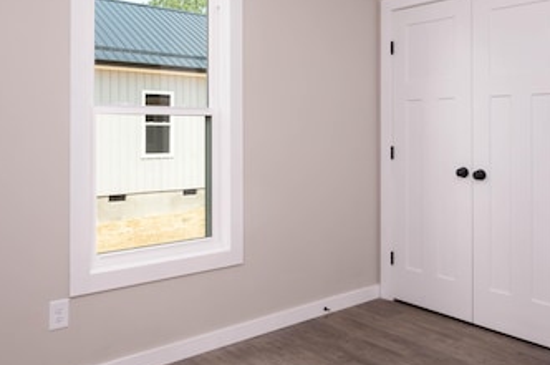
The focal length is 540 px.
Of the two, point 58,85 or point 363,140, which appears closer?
point 58,85

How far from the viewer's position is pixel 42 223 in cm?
254

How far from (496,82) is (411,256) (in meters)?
1.32

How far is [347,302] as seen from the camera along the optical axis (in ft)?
12.5

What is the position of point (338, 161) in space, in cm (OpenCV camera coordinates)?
(45, -14, 375)

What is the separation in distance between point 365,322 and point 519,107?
64.6 inches

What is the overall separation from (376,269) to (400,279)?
0.19 m

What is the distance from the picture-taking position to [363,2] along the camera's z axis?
3.86 m

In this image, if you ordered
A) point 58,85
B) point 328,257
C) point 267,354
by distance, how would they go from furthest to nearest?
point 328,257, point 267,354, point 58,85

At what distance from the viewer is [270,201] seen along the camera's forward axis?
3390mm

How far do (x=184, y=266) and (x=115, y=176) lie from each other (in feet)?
2.01

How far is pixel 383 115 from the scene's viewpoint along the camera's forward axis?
3.93m

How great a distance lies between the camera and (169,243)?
310cm

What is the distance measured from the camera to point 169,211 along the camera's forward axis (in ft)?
10.2

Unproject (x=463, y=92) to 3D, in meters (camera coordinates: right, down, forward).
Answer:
(1.20, -0.58, 3.43)

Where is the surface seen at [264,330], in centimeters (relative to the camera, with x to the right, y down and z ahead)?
(-6, 91, 336)

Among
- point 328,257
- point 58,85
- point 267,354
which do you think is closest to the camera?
point 58,85

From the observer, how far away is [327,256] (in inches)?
146

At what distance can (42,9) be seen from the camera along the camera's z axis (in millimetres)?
2513

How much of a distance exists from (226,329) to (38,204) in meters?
1.28

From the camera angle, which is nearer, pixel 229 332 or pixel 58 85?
pixel 58 85

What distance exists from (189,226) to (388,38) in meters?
1.95

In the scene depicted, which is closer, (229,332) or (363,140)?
(229,332)
